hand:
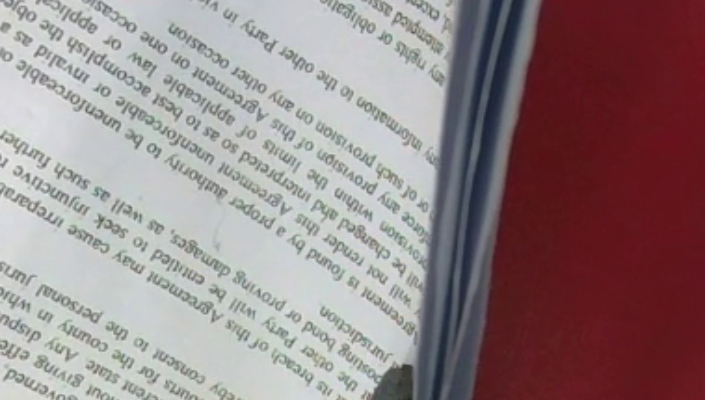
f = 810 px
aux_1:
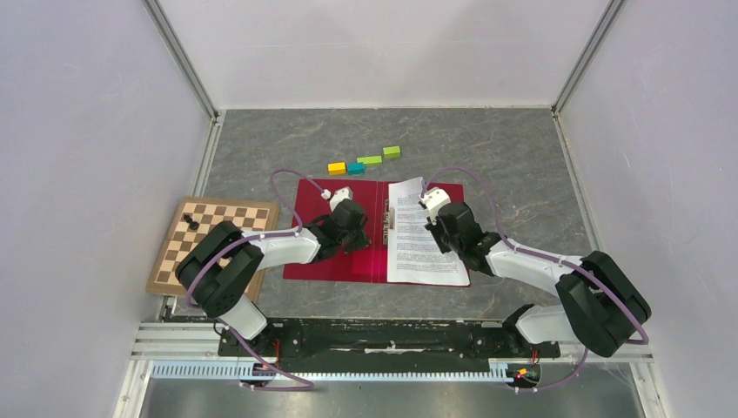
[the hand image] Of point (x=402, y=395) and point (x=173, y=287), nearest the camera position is point (x=402, y=395).
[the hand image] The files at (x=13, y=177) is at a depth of 16.1 centimeters.
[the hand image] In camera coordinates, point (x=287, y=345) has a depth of 16.3 centimeters.
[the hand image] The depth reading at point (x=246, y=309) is 16.3 centimeters.
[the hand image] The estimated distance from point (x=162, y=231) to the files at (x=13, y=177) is 2.9 centimeters.
